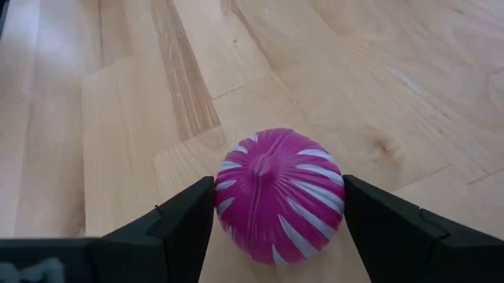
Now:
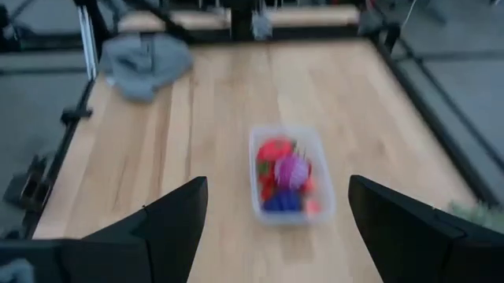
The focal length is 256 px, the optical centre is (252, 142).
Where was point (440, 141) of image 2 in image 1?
out of view
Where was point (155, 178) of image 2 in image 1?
[159, 0]
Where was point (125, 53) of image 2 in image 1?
out of view
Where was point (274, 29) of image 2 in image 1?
out of view
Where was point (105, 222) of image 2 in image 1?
[97, 79]
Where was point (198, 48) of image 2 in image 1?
out of view
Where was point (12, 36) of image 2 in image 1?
out of view
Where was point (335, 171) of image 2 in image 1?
out of view
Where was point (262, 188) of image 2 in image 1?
out of view
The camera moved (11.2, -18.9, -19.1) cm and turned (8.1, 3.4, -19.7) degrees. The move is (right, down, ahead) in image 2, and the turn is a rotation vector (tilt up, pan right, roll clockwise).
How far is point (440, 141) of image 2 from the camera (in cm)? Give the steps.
Match in image 1: out of view, so can't triangulate
Depth ≈ 50.0 cm
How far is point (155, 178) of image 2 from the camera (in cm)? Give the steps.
Match in image 1: (159, 0)
Lens distortion: small
Without the rotation = (159, 0) rotated by (-8.1, -3.4, 19.7) degrees = (194, 18)
Parallax in y = 18 − 178 = -160 px
Pixels from centre = 18 − 142 = -124 px
Depth = (focal length × move down − pixels from centre × move ahead) ÷ parallax = (256 × (-18.9) − (-124) × (-19.1)) ÷ (-160) = (-4838.4 − 2368.4) ÷ (-160) = -7206.8 ÷ (-160) = 45.0 cm
